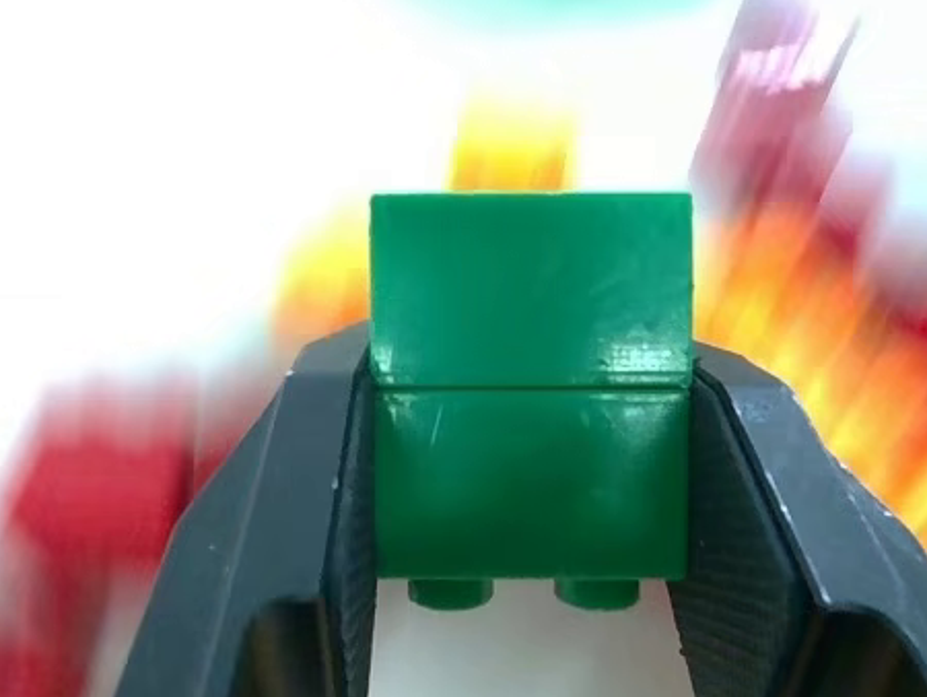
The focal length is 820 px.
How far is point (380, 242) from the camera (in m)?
0.084
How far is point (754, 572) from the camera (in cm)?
6.4
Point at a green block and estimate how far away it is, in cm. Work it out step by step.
Pixel: (495, 289)
Edge pixels: (371, 291), (691, 291)
Size in pixels = 691 - 371 = 320 px
Real size ≈ 3.2 cm
Depth = focal length × real size / size in pixels = 820 × 3.2 / 320 = 8.2 cm
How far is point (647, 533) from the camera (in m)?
0.078
